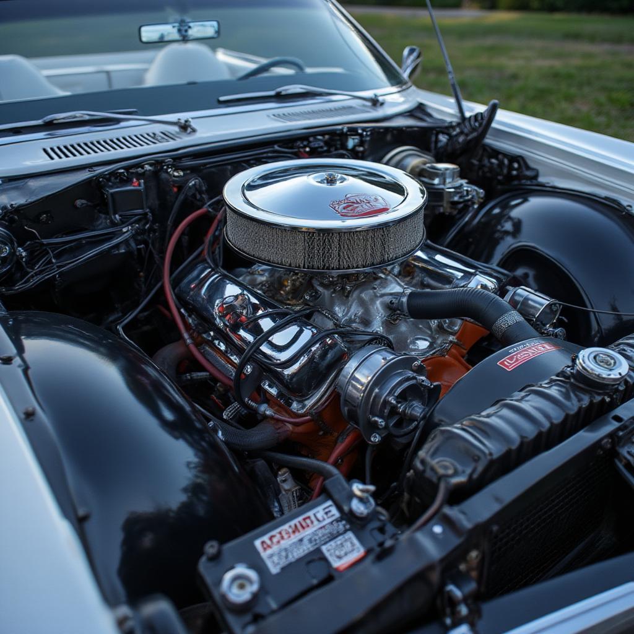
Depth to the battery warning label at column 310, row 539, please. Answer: Around 122 cm.
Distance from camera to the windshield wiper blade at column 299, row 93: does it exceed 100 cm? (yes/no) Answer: Yes
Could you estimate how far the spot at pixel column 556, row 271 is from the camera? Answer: Depth: 183 cm.
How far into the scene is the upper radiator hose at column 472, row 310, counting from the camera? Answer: It's 160 cm away.
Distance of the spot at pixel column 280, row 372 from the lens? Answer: Roughly 155 cm.
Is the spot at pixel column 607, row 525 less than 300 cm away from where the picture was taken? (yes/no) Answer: Yes
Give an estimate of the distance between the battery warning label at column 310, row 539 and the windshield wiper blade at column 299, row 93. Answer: My estimate is 124 cm.
